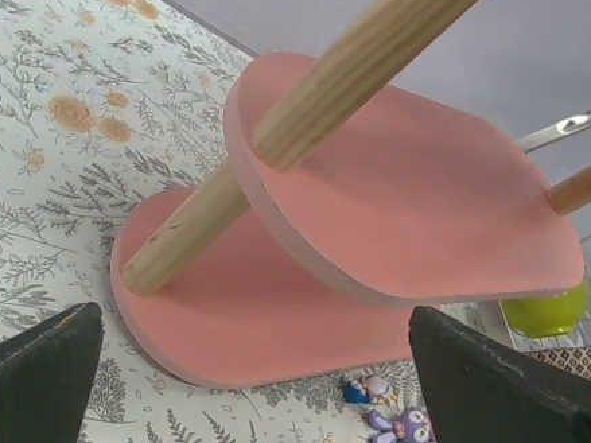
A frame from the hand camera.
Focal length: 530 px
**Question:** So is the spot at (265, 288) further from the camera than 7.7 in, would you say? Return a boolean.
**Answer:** true

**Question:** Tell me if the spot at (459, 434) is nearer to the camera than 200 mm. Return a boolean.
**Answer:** true

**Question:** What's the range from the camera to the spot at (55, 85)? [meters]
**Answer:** Looks like 0.466 m.

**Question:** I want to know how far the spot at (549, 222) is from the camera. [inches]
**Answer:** The camera is 19.3 in from the spot at (549, 222).

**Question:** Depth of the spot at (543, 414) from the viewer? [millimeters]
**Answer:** Somewhere near 81 mm.

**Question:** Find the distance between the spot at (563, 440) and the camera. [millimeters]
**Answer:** Around 76 mm.

